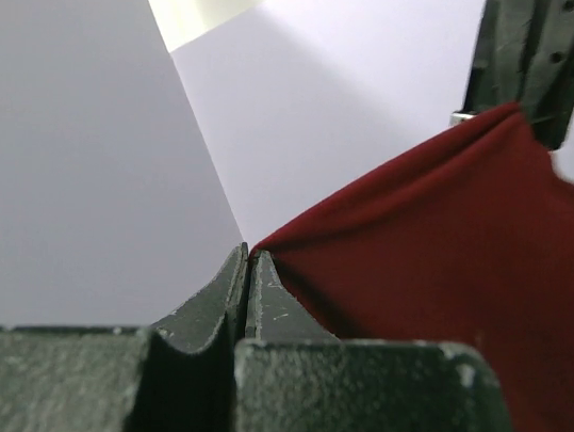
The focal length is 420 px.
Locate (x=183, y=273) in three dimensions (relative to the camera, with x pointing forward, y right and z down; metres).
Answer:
(0.901, -0.225, 0.125)

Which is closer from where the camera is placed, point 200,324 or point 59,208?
point 200,324

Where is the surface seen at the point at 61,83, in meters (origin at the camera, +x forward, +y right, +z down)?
(0.731, -0.410, -0.240)

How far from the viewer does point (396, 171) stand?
198 millimetres

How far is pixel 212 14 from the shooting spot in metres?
0.917

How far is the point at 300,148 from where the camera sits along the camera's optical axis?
89.4cm

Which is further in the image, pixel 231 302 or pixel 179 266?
pixel 179 266

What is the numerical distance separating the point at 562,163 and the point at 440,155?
1.562ft

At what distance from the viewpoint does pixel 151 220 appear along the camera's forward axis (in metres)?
0.853

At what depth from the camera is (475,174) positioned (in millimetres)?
222

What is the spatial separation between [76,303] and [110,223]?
157 mm

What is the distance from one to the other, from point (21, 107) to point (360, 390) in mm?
802

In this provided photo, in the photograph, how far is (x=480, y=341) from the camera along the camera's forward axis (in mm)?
211

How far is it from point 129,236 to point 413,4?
65.6 cm

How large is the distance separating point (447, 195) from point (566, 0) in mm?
175

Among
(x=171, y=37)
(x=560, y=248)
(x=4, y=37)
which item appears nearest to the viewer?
(x=560, y=248)

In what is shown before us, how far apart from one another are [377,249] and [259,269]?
85 mm

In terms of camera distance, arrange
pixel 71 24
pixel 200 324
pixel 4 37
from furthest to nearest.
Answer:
1. pixel 71 24
2. pixel 4 37
3. pixel 200 324

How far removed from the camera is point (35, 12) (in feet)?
2.329

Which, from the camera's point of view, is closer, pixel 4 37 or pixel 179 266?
pixel 4 37

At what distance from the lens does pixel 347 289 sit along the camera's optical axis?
179 mm

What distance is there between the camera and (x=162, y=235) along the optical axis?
2.850ft

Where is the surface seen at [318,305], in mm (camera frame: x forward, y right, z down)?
(170, 13, 36)
